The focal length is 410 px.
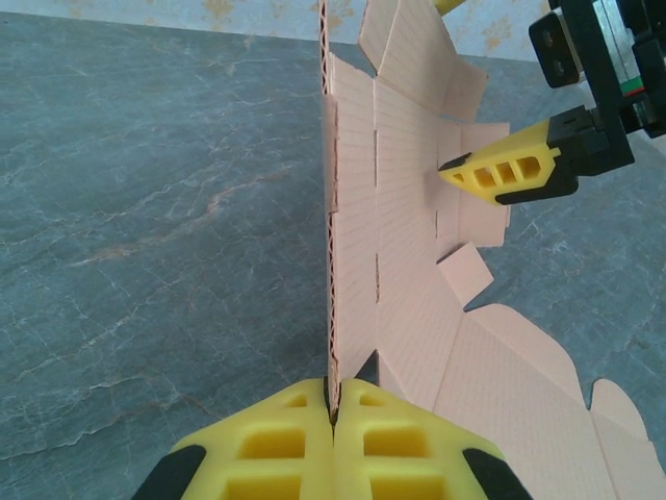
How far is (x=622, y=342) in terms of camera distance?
0.320 m

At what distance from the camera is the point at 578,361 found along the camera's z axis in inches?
11.64

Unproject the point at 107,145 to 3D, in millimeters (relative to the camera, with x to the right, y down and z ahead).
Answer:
(-168, -81, 311)

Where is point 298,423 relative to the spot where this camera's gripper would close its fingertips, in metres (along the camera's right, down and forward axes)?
(-0.006, -0.005, -0.022)

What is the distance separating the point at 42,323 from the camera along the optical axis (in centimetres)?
21.5

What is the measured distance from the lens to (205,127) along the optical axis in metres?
0.355

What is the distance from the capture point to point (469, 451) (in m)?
0.062

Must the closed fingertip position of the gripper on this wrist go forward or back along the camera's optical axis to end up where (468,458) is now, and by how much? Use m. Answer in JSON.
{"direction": "back", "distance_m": 0.034}

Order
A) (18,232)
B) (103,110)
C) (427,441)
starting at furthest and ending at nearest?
1. (103,110)
2. (18,232)
3. (427,441)

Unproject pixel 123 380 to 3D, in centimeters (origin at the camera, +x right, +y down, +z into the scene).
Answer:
(-10.4, 6.6, 20.7)

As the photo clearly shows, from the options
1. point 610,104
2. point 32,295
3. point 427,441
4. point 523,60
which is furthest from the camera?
point 523,60

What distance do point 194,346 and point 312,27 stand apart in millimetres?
449

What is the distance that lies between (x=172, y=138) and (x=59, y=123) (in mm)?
82

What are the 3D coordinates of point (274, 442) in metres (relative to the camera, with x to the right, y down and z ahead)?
(-0.009, 0.034, 0.072)

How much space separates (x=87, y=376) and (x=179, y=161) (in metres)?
0.176

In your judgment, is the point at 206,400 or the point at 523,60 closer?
the point at 206,400

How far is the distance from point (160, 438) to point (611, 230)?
45.1 cm

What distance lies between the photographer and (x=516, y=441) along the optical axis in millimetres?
227

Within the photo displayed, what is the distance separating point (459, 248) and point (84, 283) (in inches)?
9.95

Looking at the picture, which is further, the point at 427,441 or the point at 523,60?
the point at 523,60

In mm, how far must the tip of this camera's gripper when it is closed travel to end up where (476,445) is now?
37

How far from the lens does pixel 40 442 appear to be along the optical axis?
18.2 centimetres

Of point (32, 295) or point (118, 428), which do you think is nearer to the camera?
point (118, 428)

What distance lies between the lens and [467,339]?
27.0cm

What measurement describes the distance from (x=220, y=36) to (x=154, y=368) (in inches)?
15.64

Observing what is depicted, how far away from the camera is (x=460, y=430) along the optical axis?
68 mm

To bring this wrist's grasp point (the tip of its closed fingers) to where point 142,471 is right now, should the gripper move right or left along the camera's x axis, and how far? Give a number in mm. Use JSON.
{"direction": "left", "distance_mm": 86}
